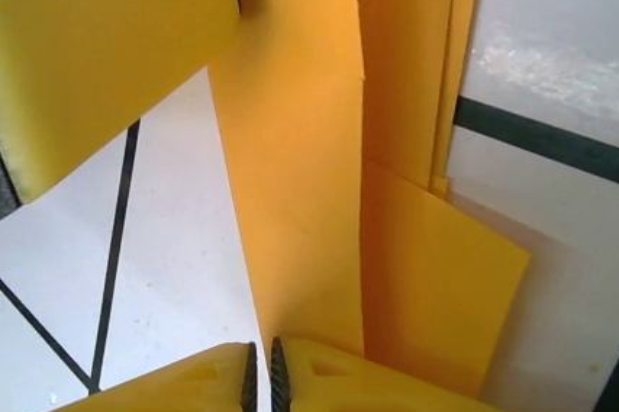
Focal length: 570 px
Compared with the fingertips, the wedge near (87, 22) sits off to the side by 0.8 in to the left.
